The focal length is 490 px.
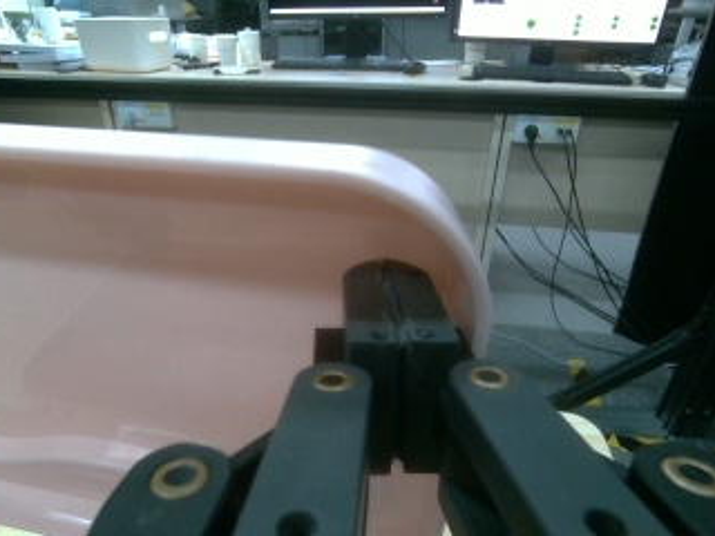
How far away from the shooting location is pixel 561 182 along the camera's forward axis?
139.8cm

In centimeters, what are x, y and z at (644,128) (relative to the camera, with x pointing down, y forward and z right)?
(-36.9, 130.4, 75.5)

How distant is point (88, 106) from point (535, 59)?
1.393m

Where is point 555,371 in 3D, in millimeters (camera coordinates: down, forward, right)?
(287, 1359, 543)

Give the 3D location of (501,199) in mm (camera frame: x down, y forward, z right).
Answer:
(-204, 1473, 429)

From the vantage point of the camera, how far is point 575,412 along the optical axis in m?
1.234

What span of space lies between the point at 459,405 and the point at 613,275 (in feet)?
6.201

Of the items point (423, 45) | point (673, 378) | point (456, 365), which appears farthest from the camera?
point (423, 45)

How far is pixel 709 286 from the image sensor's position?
1.126 m

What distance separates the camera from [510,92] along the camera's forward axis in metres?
0.899

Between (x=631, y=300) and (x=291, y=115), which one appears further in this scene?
(x=291, y=115)

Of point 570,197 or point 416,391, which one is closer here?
point 416,391

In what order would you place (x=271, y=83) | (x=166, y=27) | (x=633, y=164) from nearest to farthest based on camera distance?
(x=271, y=83)
(x=633, y=164)
(x=166, y=27)

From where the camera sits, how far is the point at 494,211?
148.9cm

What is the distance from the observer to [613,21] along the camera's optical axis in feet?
4.666

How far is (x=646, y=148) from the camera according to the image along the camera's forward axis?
4.323 ft

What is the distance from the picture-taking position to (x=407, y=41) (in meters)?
1.767

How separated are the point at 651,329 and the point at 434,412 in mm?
1380

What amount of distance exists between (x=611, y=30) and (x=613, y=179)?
45.7 centimetres

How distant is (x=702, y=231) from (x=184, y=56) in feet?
5.192

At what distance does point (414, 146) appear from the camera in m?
1.455

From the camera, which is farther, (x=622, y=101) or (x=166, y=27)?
(x=166, y=27)

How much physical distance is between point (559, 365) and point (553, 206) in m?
0.454
